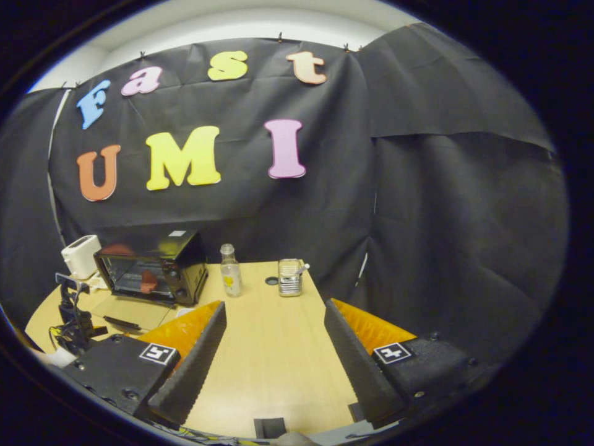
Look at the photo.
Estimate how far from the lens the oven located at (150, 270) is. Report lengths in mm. ~495 mm
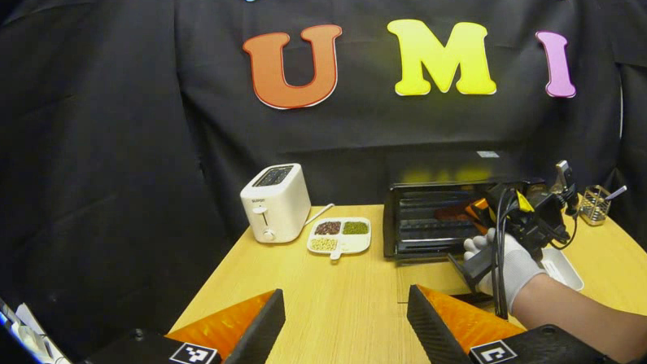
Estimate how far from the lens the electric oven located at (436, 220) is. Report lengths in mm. ~549 mm
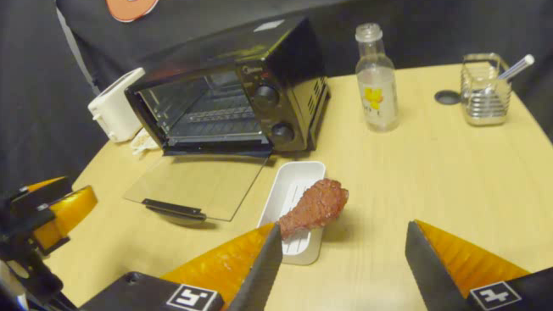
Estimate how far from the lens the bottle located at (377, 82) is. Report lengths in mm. ~383 mm
